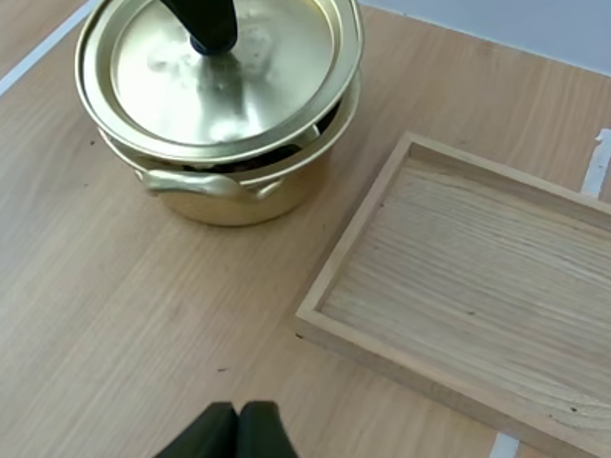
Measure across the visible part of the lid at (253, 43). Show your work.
Actual size ≈ 16.7 cm
Edge pixels: (88, 110), (355, 3)
Size in pixels = sqrt((355 - 88)^2 + (110 - 3)^2) = 288 px
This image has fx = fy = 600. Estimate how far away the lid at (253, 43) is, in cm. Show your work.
Depth = focal length * actual size / size in pixels = 600 * 16.7 / 288 = 34.8 cm
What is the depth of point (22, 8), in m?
0.530
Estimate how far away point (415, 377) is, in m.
0.327
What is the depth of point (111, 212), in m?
0.409
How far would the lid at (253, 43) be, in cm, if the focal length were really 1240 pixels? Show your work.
Depth = focal length * actual size / size in pixels = 1240 * 16.7 / 288 = 71.9 cm
